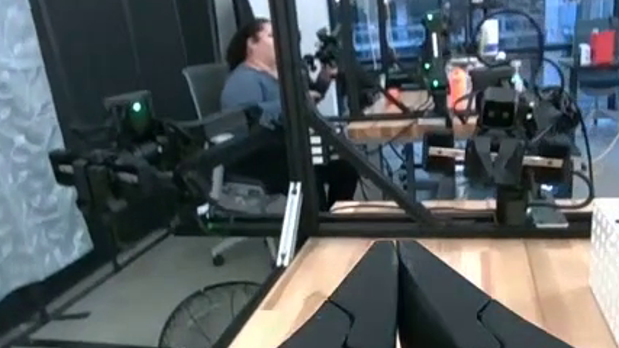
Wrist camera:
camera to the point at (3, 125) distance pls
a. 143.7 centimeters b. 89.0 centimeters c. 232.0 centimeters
c. 232.0 centimeters
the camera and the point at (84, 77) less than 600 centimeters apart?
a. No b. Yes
b. Yes
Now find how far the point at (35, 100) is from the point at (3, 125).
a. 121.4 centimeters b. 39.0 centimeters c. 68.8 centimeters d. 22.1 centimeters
d. 22.1 centimeters
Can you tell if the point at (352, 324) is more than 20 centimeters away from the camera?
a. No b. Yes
a. No
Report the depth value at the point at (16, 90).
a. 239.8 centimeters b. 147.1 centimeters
a. 239.8 centimeters
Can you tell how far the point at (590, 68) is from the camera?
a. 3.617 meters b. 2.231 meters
a. 3.617 meters
